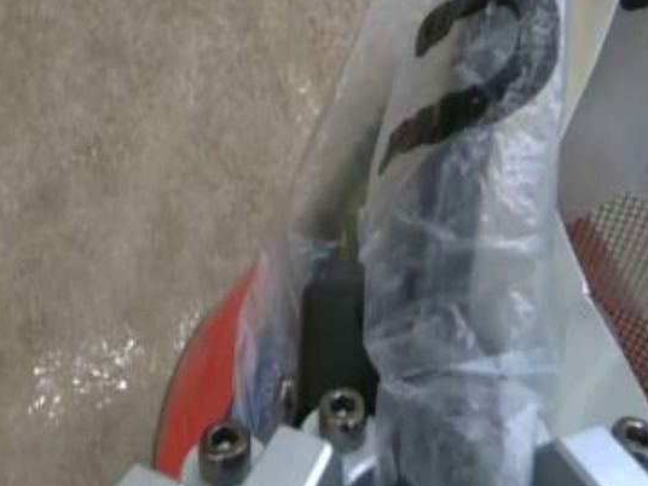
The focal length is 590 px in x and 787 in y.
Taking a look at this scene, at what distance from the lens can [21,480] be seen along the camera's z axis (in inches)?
14.96

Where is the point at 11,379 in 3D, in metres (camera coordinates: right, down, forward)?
(-0.212, 0.069, 0.401)

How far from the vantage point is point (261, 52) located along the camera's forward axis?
0.581m

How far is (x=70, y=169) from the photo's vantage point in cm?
47.3

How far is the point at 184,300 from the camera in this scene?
0.460 meters

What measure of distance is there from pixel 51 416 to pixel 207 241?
15.2 cm

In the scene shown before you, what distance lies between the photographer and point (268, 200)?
52.1 centimetres

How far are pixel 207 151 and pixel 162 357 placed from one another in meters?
0.147

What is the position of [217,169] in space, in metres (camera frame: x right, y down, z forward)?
(-0.092, -0.047, 0.515)

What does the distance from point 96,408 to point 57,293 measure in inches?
2.84

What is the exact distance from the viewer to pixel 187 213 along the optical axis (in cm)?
48.9

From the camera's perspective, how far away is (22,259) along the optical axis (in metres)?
0.434

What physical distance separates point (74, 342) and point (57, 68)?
0.188 m

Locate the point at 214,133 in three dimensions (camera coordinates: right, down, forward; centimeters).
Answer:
(-9.7, -7.3, 52.8)

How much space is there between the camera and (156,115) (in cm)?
51.6

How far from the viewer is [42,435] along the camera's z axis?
39.4 cm
